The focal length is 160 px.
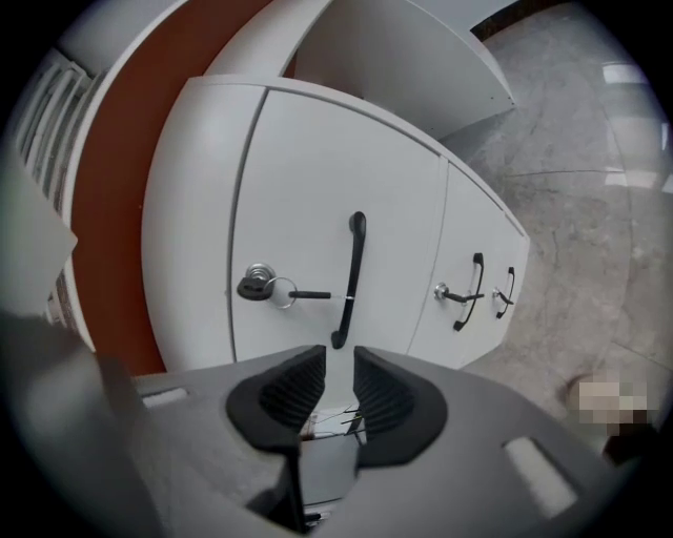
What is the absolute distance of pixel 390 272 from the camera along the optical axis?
0.139m

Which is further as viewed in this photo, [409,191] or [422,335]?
[422,335]

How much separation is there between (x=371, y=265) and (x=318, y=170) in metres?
0.086

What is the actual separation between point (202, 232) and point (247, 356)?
10.7 centimetres

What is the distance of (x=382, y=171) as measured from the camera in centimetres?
11.8

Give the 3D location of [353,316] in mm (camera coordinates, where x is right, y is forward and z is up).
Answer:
(15, 138, -44)

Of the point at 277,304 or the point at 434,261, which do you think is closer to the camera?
the point at 277,304

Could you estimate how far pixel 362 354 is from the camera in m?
0.091

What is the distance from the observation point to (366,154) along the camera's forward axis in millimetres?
110

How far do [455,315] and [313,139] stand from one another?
269mm

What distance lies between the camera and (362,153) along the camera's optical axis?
109mm

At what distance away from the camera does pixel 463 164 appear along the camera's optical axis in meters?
0.141

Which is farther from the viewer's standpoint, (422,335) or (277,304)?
(422,335)

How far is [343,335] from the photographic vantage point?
131 mm

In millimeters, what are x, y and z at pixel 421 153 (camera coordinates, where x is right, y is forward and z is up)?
(81, 123, 110)

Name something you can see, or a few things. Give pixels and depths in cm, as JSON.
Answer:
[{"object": "black handle", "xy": [350, 277], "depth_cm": 12.5}]

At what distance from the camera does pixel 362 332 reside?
14.4cm

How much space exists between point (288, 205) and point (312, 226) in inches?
0.89
